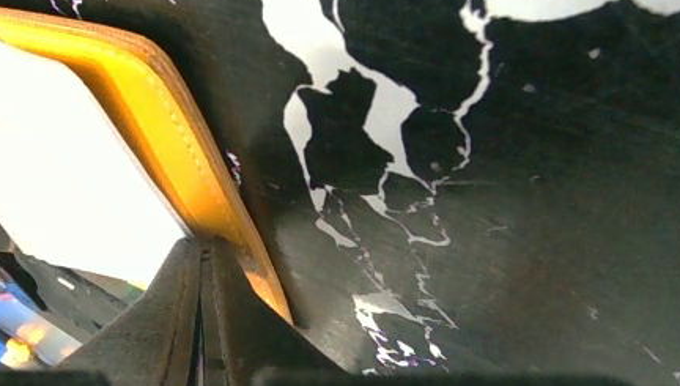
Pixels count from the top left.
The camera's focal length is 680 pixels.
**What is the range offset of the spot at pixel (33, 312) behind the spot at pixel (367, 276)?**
31.1 centimetres

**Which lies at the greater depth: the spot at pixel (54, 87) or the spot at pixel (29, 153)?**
the spot at pixel (29, 153)

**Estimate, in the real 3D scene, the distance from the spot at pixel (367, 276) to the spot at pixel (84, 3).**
6.8 centimetres

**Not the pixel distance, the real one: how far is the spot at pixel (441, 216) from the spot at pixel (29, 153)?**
9.1 centimetres

